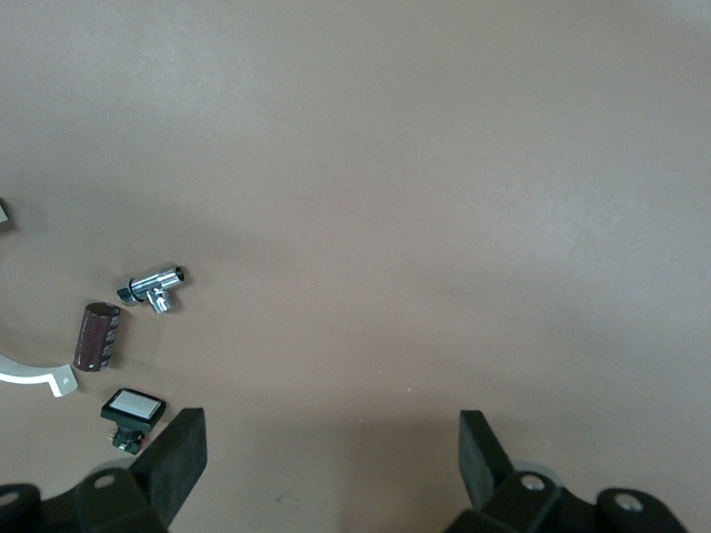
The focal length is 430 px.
After flipping this image so top swaps with bottom, is the metal fitting on the left or right?
left

If you push the brown cylinder at (100, 321) toward the centre of the photo, on which side of it are you, right or left?
left

